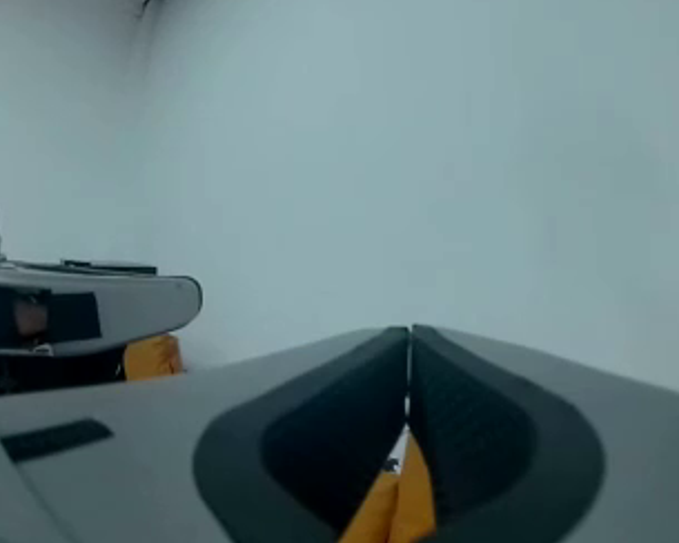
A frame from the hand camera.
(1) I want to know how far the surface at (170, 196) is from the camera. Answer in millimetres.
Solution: roughly 1380 mm
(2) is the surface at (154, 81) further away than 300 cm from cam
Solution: no
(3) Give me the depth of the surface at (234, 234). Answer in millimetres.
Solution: roughly 1064 mm
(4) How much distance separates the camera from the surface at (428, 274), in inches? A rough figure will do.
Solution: roughly 26 in
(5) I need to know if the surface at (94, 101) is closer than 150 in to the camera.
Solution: yes
